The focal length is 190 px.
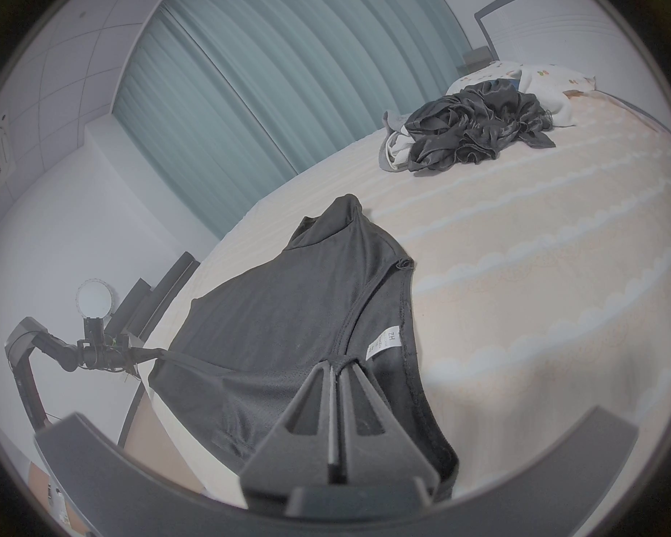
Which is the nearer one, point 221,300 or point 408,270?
point 408,270

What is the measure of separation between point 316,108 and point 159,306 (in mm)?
2475

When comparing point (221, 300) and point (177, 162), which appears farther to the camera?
point (177, 162)

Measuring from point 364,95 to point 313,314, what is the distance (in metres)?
1.588

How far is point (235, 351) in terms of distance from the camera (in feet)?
0.748

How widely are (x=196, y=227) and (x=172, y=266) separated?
0.594 meters

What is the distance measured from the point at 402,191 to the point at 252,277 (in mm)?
331

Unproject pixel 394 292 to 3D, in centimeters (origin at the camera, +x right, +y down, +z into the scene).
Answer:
(5.4, 2.2, 16.8)

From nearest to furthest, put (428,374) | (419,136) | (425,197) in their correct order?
(428,374) → (425,197) → (419,136)

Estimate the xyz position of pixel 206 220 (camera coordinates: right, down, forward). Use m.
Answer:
(-1.686, -0.625, 2.119)

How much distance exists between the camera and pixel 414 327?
0.140 meters

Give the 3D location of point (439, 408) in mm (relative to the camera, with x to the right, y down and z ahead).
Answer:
(65, 87, 91)

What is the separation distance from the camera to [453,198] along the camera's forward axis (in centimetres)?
21.2

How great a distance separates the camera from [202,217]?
6.840ft

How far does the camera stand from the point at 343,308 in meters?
0.187

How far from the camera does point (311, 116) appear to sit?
4.019 feet

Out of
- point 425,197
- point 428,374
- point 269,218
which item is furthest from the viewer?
point 269,218

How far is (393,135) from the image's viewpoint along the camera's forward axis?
1.098 ft

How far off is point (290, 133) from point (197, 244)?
1810 millimetres

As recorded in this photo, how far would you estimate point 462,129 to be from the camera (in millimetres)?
242

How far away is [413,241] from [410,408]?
163 mm

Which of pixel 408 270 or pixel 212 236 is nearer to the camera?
pixel 408 270

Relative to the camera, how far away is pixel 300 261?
0.977 ft
